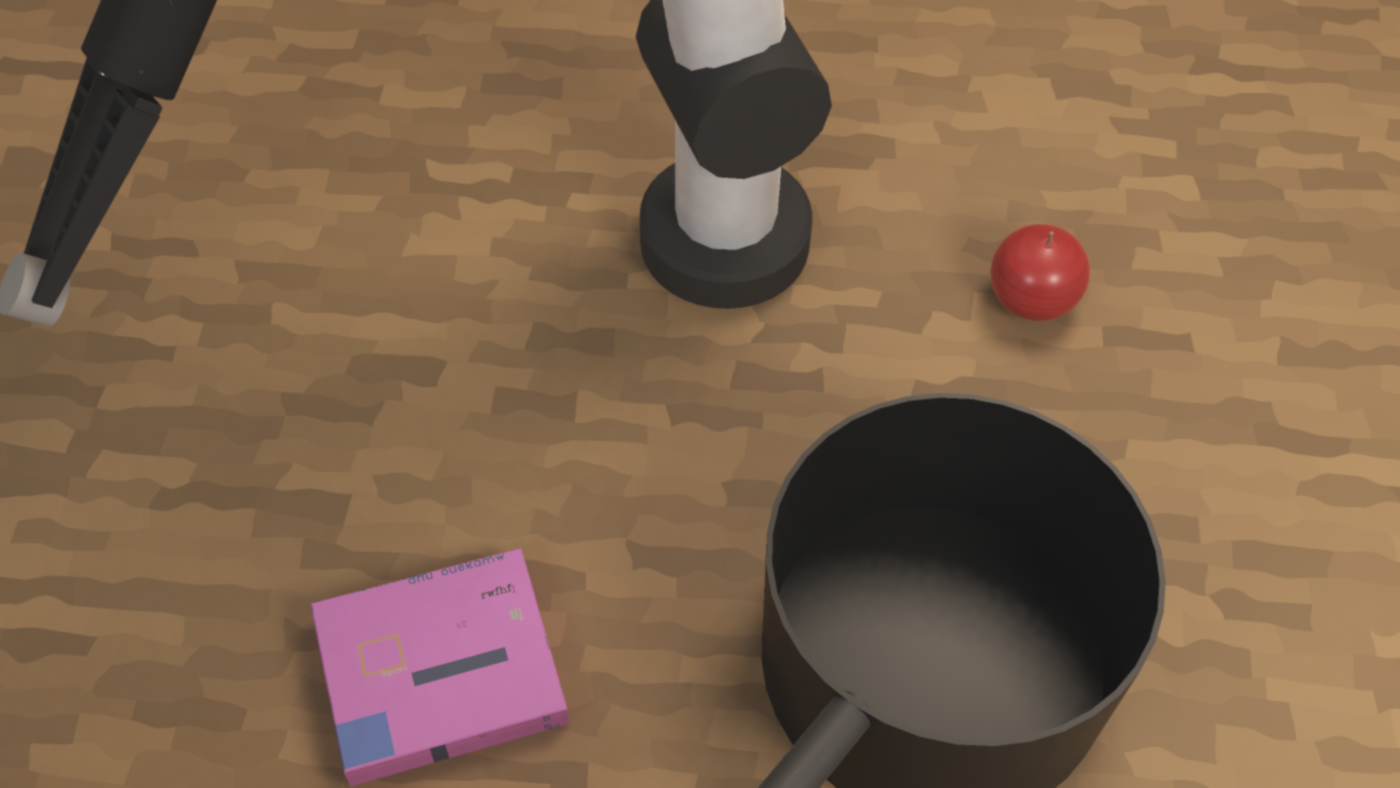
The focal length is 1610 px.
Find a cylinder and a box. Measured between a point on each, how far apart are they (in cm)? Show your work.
Cylinder: pixel (24, 290), depth ≈ 84.5 cm
Box: pixel (437, 666), depth ≈ 87.2 cm
Gap in the image plane ≈ 29.3 cm
Depth gap = 87.2 − 84.5 = 2.7 cm
Total distance = √(gap in the image plane² + depth gap²) = √(29.3² + 2.7²) = 29.4 cm
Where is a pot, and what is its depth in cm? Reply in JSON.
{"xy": [953, 598], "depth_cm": 92.0}
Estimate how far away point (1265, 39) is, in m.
1.188
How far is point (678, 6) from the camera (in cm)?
86.2
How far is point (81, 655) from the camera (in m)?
0.896
